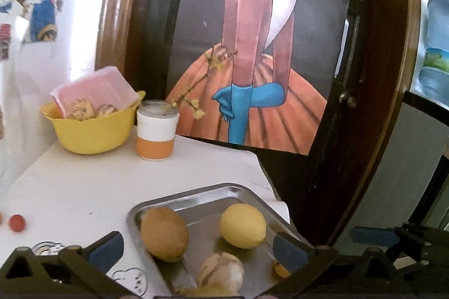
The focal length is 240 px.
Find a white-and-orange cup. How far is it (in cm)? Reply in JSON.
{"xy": [156, 130], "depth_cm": 43.4}
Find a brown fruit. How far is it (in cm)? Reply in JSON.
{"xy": [165, 234], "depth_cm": 25.0}
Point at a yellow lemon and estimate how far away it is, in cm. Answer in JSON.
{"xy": [243, 225], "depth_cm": 27.4}
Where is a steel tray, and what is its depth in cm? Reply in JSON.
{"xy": [206, 204], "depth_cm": 36.9}
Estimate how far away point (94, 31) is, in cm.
44.6
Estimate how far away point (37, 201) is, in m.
0.304
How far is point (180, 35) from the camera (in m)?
0.651
